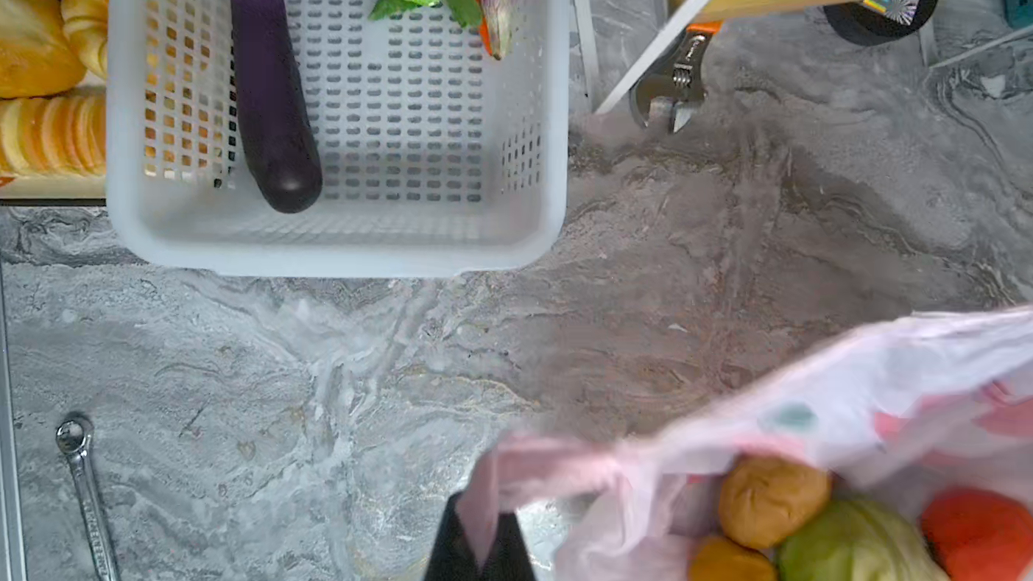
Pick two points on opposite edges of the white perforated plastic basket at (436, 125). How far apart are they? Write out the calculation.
Actual span ~ 26.3 cm
Edges: (109, 48), (567, 54)
Span in pixels = sqrt((567 - 109)**2 + (54 - 48)**2) = 458 px
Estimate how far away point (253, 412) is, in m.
0.382
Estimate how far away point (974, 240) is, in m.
0.409
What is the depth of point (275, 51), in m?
0.346
